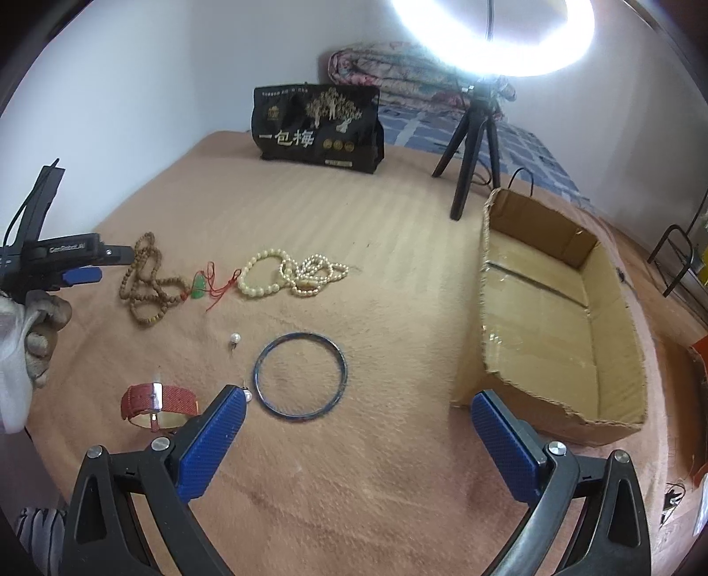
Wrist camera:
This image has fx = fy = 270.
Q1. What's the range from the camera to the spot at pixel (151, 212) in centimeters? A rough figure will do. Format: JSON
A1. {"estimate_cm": 33}

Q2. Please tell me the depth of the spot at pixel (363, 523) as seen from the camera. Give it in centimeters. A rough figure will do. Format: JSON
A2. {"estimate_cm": 13}

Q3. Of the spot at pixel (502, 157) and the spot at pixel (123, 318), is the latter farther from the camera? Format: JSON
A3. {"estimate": false}

